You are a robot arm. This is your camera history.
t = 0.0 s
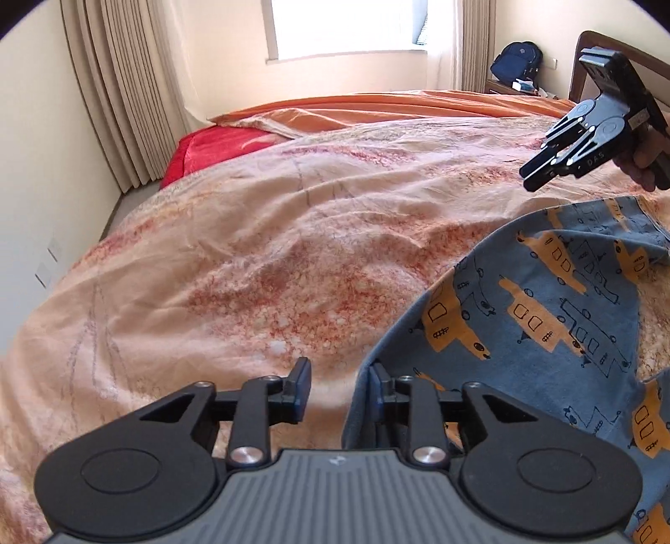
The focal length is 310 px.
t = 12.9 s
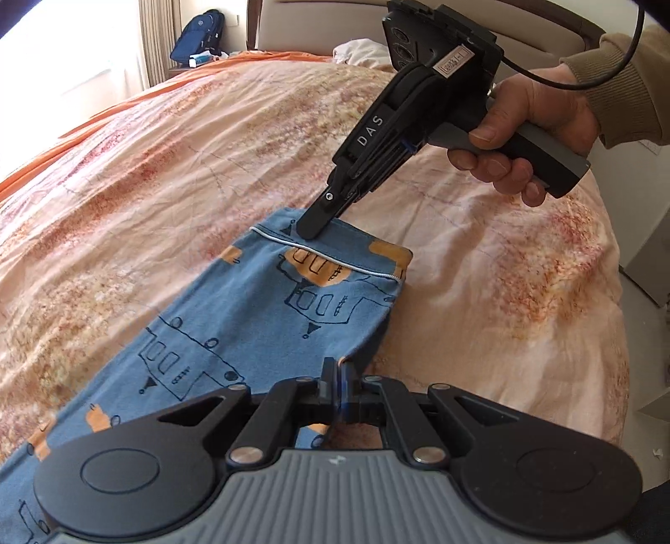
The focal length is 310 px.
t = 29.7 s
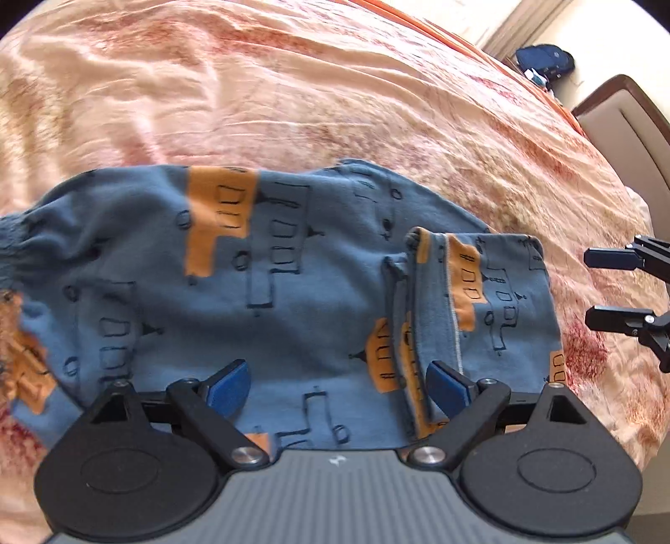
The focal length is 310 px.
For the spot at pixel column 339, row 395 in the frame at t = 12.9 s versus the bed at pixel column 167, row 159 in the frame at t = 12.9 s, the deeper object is the bed at pixel column 167, row 159 in the frame at t = 12.9 s.
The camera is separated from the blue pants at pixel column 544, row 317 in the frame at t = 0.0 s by 223 millimeters.
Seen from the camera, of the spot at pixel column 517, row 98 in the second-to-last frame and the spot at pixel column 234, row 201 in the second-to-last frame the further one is the spot at pixel column 234, row 201 in the second-to-last frame.
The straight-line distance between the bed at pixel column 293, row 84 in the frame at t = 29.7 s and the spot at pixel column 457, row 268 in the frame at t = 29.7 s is 227 millimeters.
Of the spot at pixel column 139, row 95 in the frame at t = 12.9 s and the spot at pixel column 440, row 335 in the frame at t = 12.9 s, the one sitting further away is the spot at pixel column 139, row 95 in the frame at t = 12.9 s.
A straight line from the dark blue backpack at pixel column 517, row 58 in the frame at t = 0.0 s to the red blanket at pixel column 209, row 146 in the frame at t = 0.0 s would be 2223 millimeters long.
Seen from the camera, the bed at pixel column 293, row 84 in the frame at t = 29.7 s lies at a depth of 249 millimeters.
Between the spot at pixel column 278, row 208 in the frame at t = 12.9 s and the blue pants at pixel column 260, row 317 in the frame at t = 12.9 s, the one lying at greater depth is the spot at pixel column 278, row 208 in the frame at t = 12.9 s.
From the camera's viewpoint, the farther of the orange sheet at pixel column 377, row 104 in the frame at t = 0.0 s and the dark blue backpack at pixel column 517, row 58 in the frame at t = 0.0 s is the dark blue backpack.
